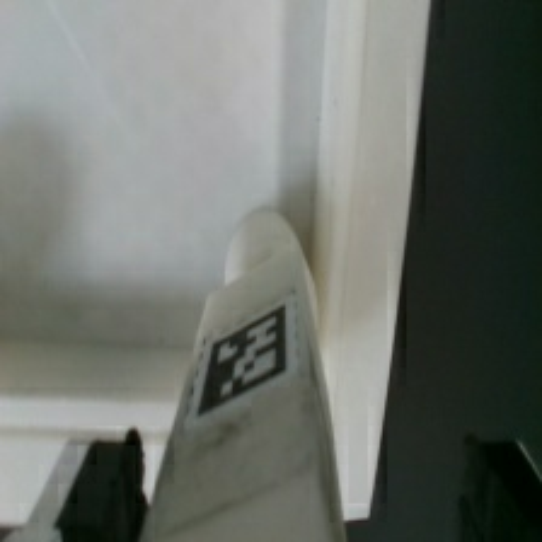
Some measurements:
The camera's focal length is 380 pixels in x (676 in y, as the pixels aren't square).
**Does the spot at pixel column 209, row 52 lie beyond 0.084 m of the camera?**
yes

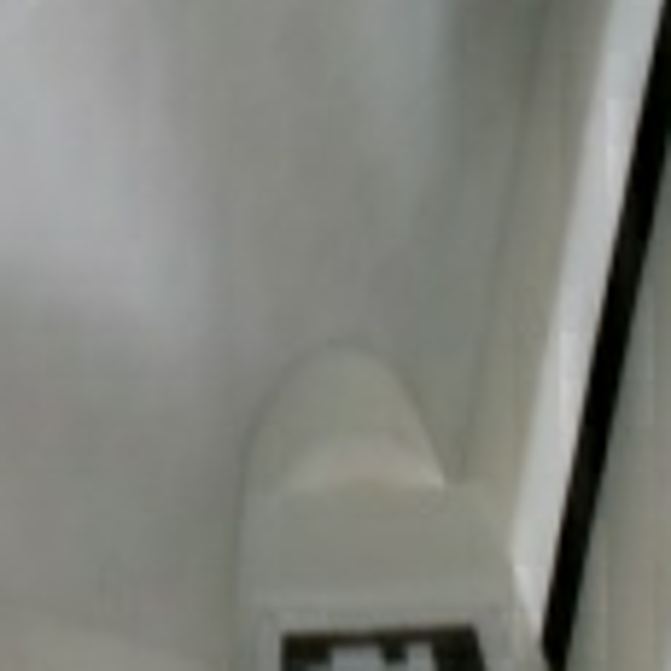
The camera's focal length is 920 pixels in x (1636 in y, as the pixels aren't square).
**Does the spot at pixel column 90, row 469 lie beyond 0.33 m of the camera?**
no

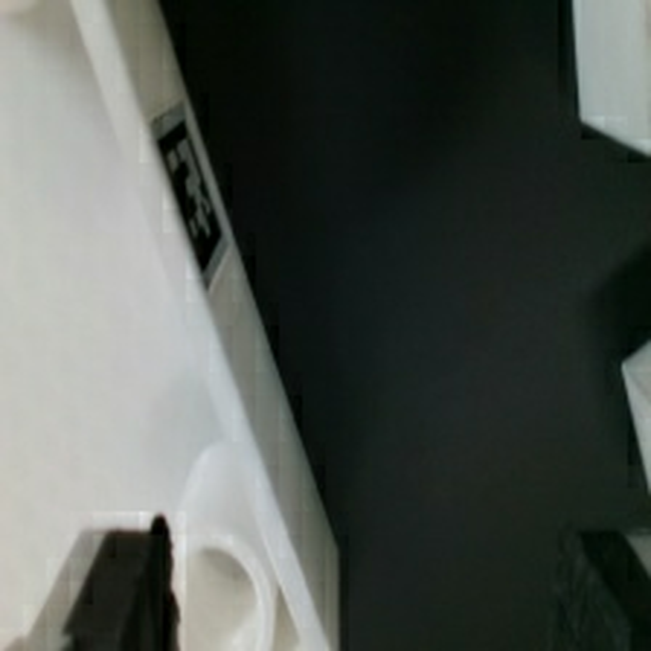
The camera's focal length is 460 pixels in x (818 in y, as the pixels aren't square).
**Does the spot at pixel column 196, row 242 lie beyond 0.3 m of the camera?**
no

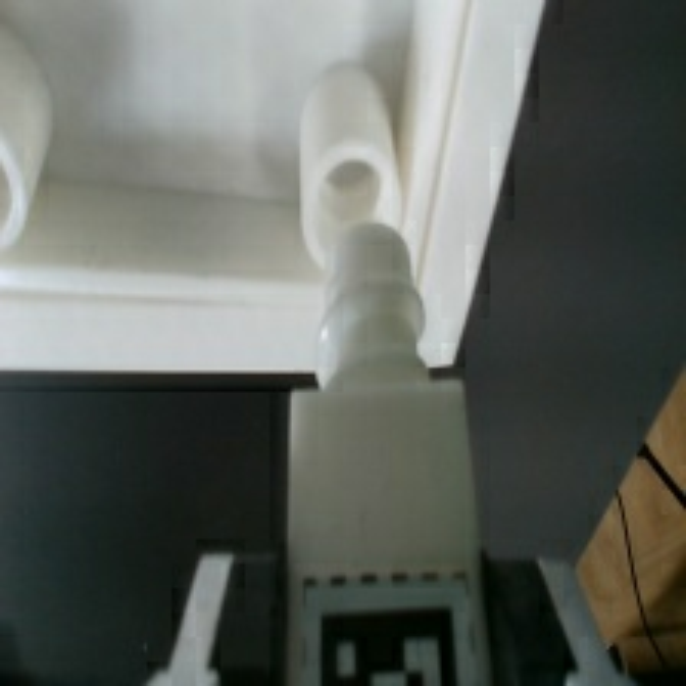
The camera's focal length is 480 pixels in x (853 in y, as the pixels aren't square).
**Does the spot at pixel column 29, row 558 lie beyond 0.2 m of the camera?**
yes

